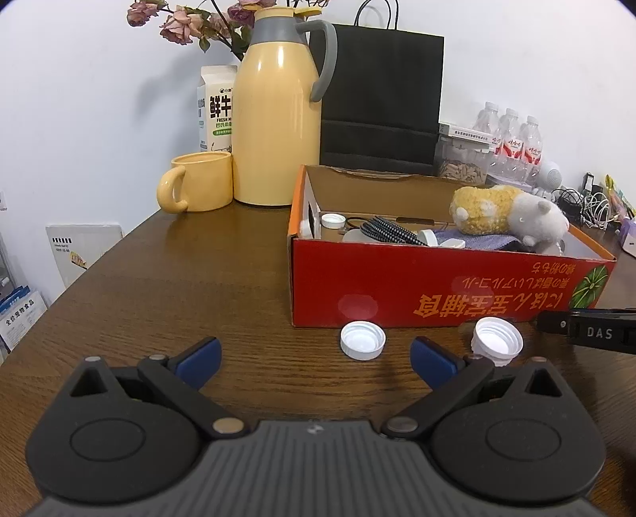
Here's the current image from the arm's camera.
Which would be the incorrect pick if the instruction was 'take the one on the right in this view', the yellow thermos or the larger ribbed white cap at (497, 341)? The yellow thermos.
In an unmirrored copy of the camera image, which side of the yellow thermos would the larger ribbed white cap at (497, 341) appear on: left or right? Right.
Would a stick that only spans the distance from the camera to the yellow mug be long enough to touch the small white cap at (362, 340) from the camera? Yes.
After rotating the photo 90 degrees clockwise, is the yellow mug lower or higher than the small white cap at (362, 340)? Higher.
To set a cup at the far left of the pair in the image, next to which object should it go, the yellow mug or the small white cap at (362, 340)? The yellow mug.
